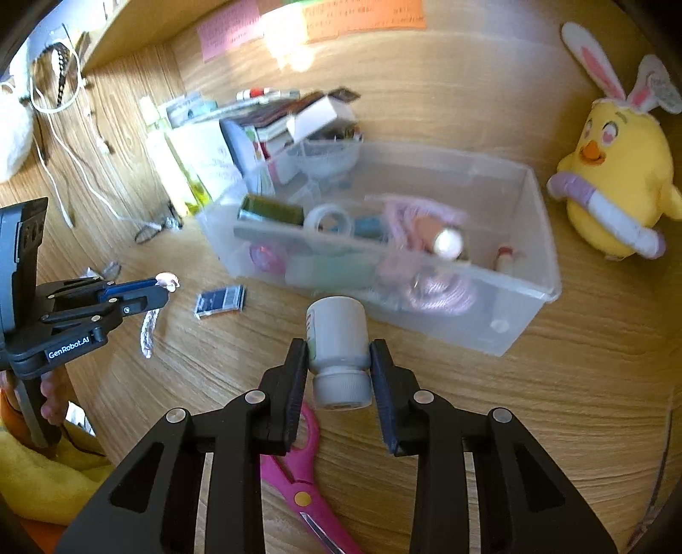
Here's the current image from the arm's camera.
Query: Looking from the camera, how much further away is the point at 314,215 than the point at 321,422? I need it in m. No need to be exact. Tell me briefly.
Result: 0.05 meters farther.
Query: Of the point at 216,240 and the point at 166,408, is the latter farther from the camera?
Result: nope
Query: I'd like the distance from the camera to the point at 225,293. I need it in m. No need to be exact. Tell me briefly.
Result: It's about 0.23 meters away.
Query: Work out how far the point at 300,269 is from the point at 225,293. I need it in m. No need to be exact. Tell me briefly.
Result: Somewhere around 0.09 meters.
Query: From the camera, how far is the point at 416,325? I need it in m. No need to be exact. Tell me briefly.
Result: Somewhere near 0.17 meters.
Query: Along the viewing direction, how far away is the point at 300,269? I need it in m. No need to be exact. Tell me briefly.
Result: Around 0.19 meters.
